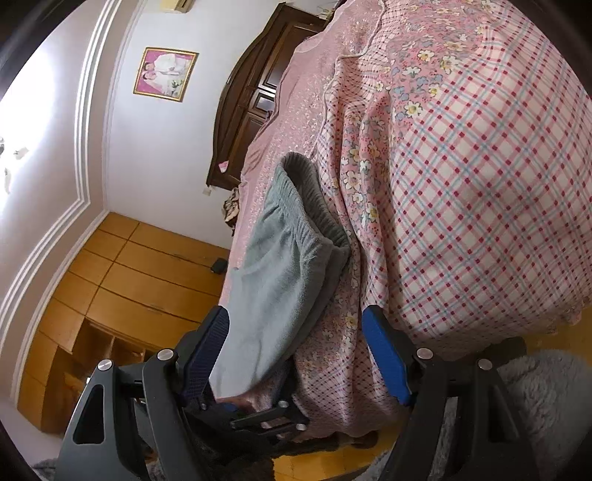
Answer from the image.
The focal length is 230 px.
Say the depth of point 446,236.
0.14 m
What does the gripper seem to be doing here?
Handling a grey garment on a bed, perhaps to fold or pick it up
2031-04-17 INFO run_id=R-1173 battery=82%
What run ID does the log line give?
R-1173
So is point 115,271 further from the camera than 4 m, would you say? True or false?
false
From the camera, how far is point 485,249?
0.12 m
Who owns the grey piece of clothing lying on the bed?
Can't tell from the photo
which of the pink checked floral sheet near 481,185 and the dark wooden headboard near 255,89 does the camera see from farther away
the dark wooden headboard
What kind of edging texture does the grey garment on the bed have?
Ribbed knit
